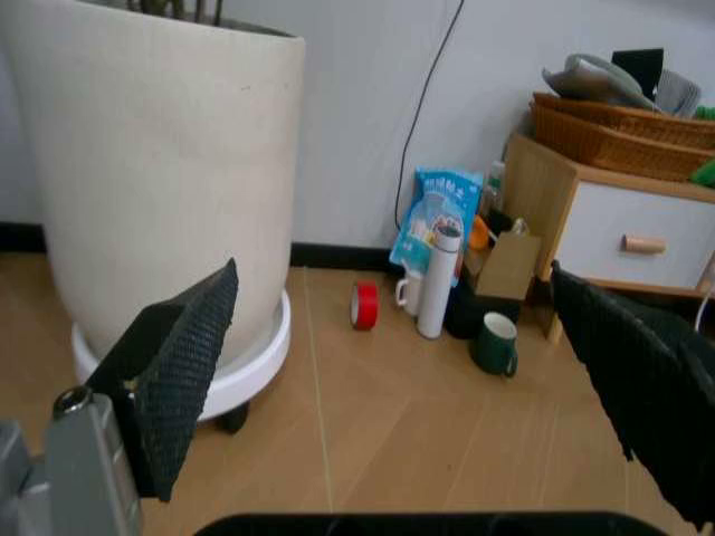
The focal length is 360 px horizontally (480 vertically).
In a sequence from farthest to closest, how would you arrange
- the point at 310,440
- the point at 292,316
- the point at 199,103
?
1. the point at 292,316
2. the point at 310,440
3. the point at 199,103

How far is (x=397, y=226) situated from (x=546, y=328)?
1.625 ft

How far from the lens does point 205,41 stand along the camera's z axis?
39.1cm

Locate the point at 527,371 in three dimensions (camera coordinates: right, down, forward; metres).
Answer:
(0.432, 0.188, 0.896)

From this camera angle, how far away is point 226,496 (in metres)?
0.550

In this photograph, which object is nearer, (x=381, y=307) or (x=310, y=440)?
(x=310, y=440)

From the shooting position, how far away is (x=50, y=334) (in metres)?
0.731

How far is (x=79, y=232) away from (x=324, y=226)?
2.201 ft

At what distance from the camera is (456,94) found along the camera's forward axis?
39.30 inches

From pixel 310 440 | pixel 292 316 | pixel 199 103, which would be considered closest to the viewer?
pixel 199 103

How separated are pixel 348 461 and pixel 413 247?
1.559 ft

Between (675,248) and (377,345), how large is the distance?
0.782 metres

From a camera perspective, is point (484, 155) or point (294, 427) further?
point (484, 155)

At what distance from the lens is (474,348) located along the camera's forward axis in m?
0.903

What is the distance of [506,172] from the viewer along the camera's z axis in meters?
1.062

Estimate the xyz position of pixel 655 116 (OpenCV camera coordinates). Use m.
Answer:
(0.659, -0.254, 0.781)

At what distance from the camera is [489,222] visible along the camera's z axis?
3.325ft

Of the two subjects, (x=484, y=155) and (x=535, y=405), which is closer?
(x=535, y=405)

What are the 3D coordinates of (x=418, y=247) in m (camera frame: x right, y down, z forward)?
(0.167, -0.047, 0.954)

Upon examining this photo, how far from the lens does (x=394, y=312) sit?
3.241 ft

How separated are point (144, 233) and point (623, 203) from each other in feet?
3.240

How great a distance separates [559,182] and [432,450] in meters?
0.559

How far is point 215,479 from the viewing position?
564 millimetres
